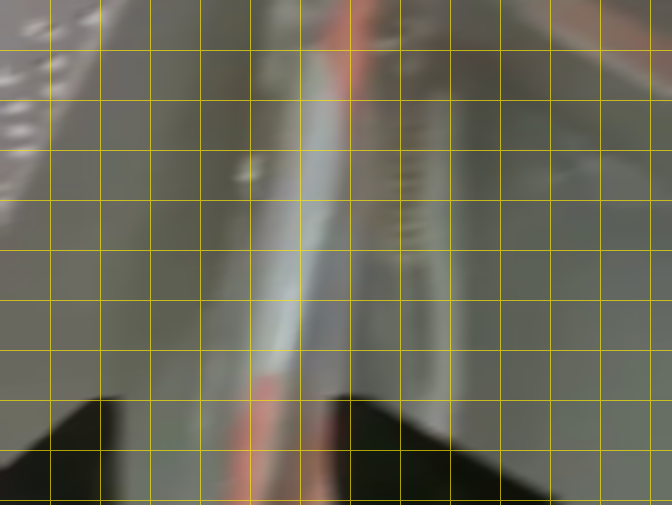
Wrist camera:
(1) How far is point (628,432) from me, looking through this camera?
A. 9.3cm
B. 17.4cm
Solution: B
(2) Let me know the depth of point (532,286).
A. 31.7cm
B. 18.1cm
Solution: B
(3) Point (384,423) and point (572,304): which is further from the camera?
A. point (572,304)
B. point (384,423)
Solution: A
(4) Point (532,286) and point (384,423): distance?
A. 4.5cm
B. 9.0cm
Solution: B
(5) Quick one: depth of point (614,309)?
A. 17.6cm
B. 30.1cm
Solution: A
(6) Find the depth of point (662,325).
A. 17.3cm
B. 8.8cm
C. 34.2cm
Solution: A
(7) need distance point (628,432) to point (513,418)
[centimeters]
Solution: 2.0cm
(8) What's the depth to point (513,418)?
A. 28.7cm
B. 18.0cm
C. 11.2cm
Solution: B
